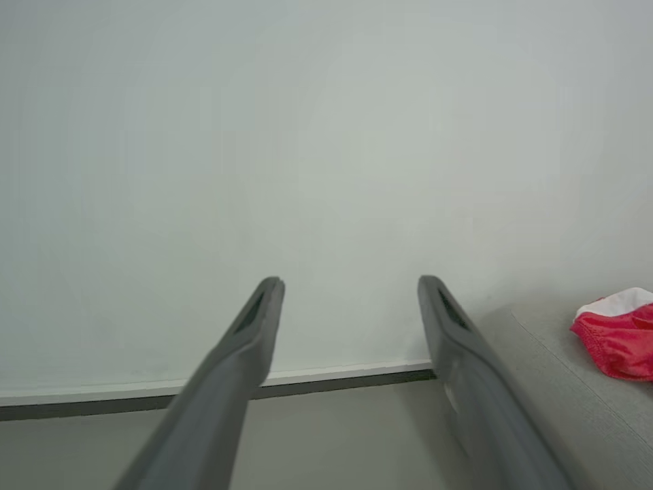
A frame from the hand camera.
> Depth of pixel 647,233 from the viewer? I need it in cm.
approx. 78.5 cm
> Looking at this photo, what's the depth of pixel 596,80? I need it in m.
approx. 0.548 m
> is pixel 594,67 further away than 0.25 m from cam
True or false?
true
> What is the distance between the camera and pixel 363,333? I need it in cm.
approx. 68.3 cm
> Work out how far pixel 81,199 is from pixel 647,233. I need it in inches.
approx. 46.9 in
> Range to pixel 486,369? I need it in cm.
approx. 6.9 cm
